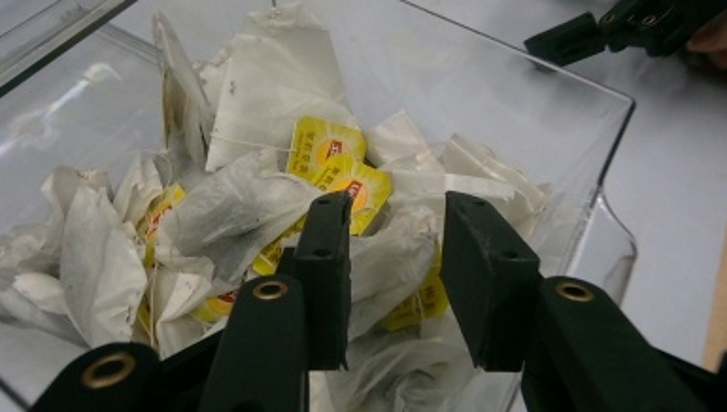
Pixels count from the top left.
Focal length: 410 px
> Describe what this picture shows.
Black gripper jaws are held over a clear plastic container filled with white tea bags that have yellow tags, with part of another black device visible at the upper right.
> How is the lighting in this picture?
Rather dim and muted
> Give an estimate of the distance between point <412, 0> and the tea bags located at <269, 125>. I need it in millimetres. No need to be exact. Say it as you would aloud.
One hundred ninety-eight millimetres
> Give me the range from the camera to the tea bags located at <269, 125>. I need it in millimetres. No need to be exact. Say it as you would aloud.
One hundred fifty-two millimetres
